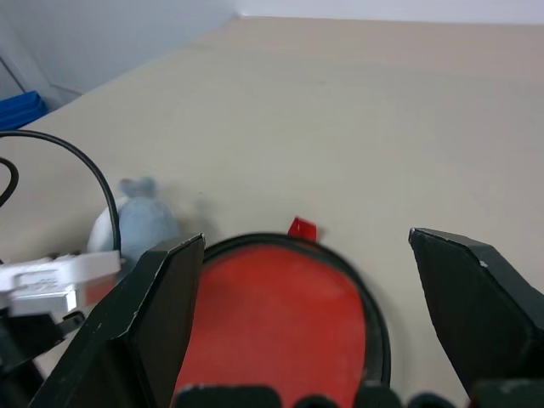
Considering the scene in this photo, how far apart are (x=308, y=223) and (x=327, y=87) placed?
0.917 ft

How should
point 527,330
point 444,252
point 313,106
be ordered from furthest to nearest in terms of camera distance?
point 313,106 → point 444,252 → point 527,330

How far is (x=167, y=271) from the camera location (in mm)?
73

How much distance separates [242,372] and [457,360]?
0.16 metres

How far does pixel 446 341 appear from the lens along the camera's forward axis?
0.269 ft

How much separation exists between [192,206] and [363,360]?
21.8 cm

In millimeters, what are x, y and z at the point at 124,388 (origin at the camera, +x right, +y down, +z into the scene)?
(-26, 33, 60)

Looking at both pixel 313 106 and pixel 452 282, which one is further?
pixel 313 106

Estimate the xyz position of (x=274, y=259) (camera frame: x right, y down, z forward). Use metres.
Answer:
(0.006, 0.043, 0.263)

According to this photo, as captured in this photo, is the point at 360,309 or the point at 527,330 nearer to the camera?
the point at 527,330

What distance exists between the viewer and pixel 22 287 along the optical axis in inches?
6.51

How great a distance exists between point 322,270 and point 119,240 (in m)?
0.16

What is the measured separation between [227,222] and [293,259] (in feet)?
0.29

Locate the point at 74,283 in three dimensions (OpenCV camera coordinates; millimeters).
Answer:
(-97, 40, 167)

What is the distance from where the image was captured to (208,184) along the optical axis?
1.212 ft

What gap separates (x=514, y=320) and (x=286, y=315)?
18.4cm

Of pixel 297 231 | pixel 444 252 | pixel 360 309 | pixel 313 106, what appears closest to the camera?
pixel 444 252

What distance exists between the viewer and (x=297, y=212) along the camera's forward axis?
313 millimetres

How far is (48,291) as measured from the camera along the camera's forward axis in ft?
0.54

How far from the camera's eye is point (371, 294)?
235 mm

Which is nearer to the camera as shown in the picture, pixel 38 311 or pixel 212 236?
pixel 38 311

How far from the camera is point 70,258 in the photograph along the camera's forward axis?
0.573 feet

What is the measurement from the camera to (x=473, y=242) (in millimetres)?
79
